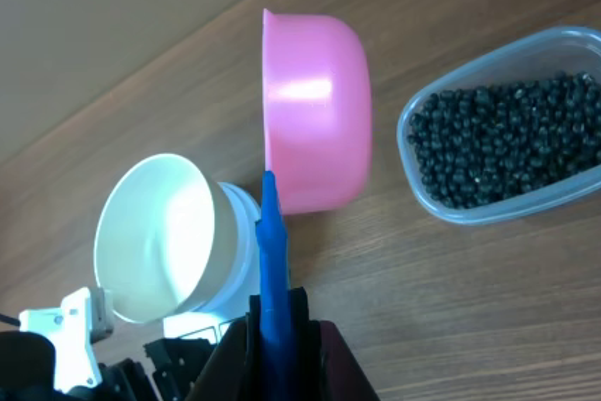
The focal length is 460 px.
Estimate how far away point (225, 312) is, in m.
0.473
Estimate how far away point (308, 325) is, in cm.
8.7
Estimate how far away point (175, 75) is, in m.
0.657
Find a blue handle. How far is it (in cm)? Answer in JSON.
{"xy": [277, 325], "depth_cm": 8.4}
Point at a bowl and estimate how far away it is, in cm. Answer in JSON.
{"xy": [567, 48], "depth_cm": 32.6}
